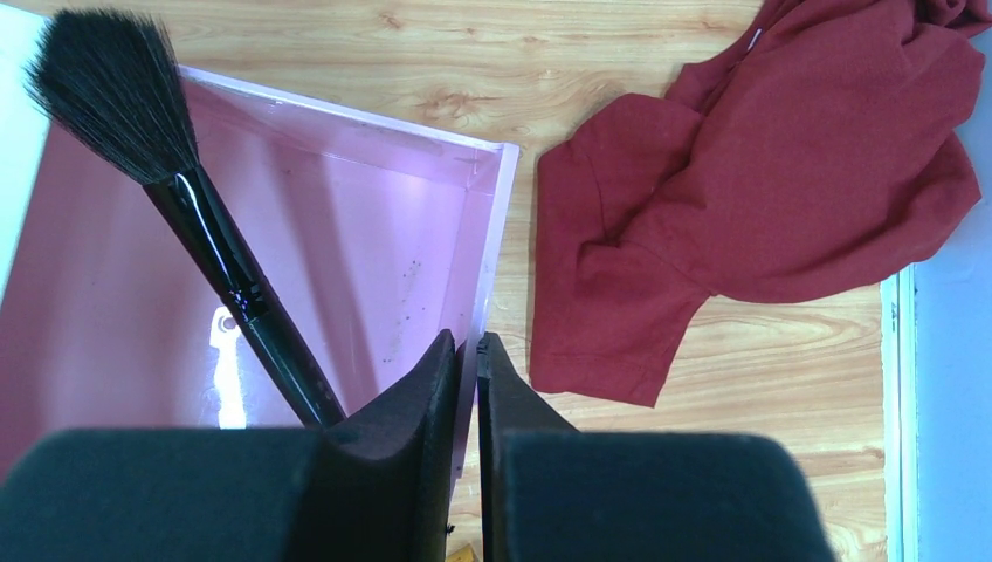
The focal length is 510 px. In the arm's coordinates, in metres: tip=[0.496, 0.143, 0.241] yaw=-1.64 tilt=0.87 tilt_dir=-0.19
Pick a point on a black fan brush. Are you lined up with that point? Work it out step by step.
Black fan brush: pixel (104, 87)
Spot straight below the gripper: (440, 304)
Error right in the picture: about -0.087 m
Error up in the picture: about 0.063 m
Picture right, in the arm's axes = (cos(yaw), sin(yaw)) = (cos(-1.64), sin(-1.64)) = (-0.069, -0.998)
Picture up, in the arm's axes = (-sin(yaw), cos(yaw)) = (0.998, -0.069)
Move = error right * picture right + error up * picture up = -0.087 * (-0.069, -0.998) + 0.063 * (0.998, -0.069) = (0.069, 0.082) m
Goal = tip + move = (0.496, 0.143) + (0.069, 0.082) = (0.565, 0.225) m
Distance to move = sqrt(0.069^2 + 0.082^2) = 0.107 m
Lined up (within 0.02 m)? 0.107 >= 0.02, so no
